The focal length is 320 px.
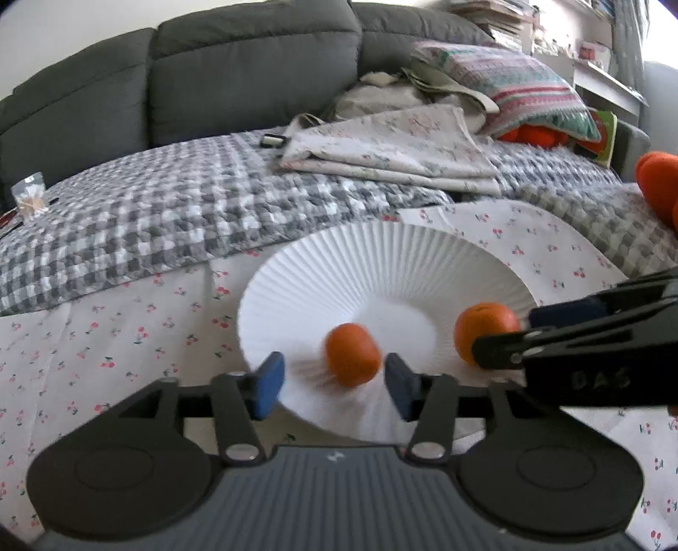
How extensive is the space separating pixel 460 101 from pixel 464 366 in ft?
1.614

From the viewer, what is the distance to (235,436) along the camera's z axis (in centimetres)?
6.5

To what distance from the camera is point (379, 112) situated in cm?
53.7

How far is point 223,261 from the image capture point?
0.307 meters

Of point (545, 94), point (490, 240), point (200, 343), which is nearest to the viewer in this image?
point (200, 343)

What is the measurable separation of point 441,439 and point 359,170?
0.353m

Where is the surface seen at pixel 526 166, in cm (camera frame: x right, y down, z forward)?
(32.5, -20.0, 43.8)

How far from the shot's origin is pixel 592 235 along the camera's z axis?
0.916 ft

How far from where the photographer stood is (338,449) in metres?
0.061

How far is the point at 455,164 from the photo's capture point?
1.295 ft

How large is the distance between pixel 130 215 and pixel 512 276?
1.303ft

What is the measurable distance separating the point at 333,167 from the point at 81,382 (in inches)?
14.06

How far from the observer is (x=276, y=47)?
625 mm

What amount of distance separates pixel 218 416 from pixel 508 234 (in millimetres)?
350

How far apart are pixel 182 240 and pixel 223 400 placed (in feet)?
0.893

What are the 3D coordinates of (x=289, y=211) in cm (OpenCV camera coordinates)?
(-5.0, -7.9, 33.4)

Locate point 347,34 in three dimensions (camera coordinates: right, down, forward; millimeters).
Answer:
(35, -674, 655)

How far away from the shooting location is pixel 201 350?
22.5cm

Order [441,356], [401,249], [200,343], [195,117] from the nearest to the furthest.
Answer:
[441,356] < [200,343] < [401,249] < [195,117]

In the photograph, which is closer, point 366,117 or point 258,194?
point 258,194

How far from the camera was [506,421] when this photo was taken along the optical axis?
0.215 feet

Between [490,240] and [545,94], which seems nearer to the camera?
[490,240]

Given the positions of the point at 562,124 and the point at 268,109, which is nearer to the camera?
the point at 562,124
